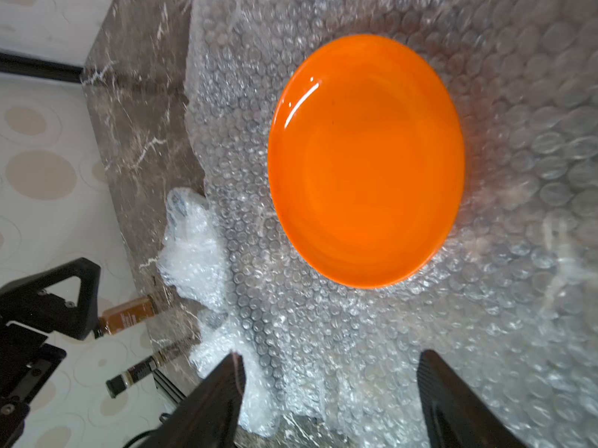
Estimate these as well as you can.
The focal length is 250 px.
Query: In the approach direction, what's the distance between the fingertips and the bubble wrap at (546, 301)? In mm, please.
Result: 38
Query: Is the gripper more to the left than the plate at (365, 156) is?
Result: Yes
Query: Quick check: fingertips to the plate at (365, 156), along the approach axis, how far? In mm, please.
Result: 112
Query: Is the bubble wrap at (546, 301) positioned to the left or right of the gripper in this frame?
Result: right
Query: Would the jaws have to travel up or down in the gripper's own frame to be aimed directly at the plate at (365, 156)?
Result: up
